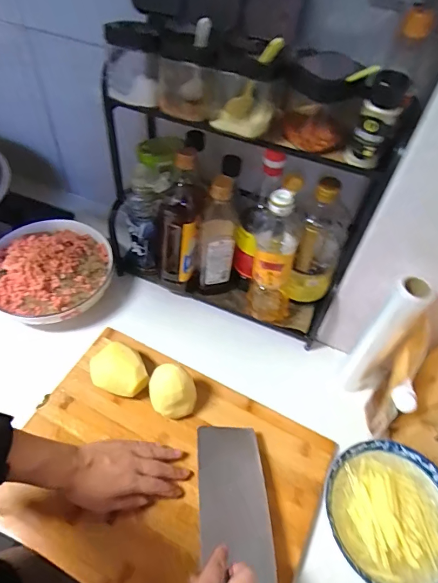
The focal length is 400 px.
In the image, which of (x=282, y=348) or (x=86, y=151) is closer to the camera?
(x=282, y=348)

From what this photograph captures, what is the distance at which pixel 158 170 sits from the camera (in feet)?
2.11

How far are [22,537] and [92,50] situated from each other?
28.07 inches

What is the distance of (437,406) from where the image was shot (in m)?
0.49

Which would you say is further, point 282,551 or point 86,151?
point 86,151

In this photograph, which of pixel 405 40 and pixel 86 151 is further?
pixel 86 151

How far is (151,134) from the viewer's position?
2.221 feet

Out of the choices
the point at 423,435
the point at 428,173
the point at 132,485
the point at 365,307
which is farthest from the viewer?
the point at 365,307

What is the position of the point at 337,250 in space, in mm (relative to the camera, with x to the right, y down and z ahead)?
(189, -66, 633)

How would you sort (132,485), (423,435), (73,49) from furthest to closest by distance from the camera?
1. (73,49)
2. (423,435)
3. (132,485)

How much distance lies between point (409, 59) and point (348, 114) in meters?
0.08

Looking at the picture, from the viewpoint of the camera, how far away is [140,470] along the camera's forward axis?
499mm

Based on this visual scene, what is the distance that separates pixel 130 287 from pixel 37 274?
0.573 feet

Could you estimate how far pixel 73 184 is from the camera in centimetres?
99.9

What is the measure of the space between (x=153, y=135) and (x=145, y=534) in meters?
0.60

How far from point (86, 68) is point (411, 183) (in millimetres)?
595

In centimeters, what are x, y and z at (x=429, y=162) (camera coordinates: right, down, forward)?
(21.0, -12.9, 39.6)

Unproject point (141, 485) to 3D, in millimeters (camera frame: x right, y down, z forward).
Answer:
(-96, 239, 491)

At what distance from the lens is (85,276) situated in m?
0.69

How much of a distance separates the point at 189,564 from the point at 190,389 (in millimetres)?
211

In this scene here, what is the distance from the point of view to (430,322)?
0.53m

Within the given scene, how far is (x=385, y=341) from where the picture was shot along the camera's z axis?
1.828ft

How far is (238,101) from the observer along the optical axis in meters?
0.50
